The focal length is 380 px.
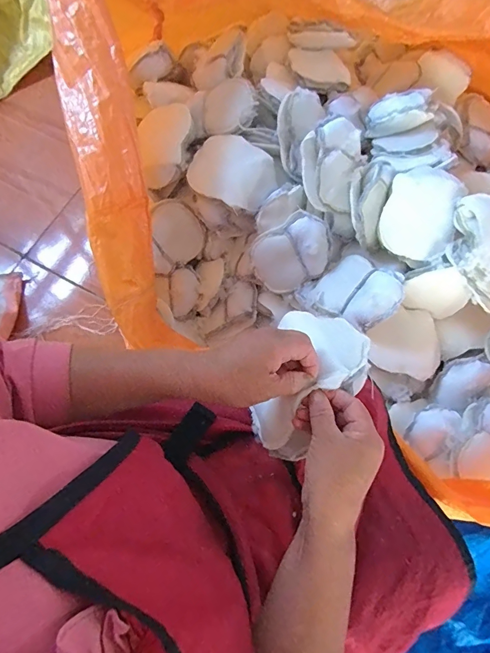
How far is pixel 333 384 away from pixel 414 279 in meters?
0.42

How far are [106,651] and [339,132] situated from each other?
76.8 cm

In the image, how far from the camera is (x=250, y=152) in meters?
0.79

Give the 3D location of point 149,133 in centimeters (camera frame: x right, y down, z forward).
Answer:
(-21.2, -42.7, 84.4)

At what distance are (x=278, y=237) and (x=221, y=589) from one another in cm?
62.4

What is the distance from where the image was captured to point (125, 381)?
0.35 metres

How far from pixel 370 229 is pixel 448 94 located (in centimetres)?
56.5

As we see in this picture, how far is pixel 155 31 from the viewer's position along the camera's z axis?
843 mm

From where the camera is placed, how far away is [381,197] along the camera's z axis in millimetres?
724

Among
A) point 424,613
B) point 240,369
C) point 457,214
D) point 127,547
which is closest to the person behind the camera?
point 127,547

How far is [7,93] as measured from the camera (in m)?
1.20

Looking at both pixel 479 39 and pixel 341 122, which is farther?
pixel 479 39

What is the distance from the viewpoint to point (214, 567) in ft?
0.98

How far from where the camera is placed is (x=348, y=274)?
0.75 meters

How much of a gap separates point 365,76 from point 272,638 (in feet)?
4.15

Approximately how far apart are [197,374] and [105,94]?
1.739ft

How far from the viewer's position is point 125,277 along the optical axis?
2.173 feet

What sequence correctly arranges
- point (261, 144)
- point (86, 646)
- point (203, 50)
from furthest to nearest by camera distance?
point (203, 50)
point (261, 144)
point (86, 646)

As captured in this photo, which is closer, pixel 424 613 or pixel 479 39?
pixel 424 613

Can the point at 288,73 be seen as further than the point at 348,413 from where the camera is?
Yes

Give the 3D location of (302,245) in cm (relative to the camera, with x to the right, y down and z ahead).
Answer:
(11.5, -16.1, 76.1)

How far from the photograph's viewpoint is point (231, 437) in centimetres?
46.9

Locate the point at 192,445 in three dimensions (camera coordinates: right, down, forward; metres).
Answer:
(-0.060, 0.137, 0.440)
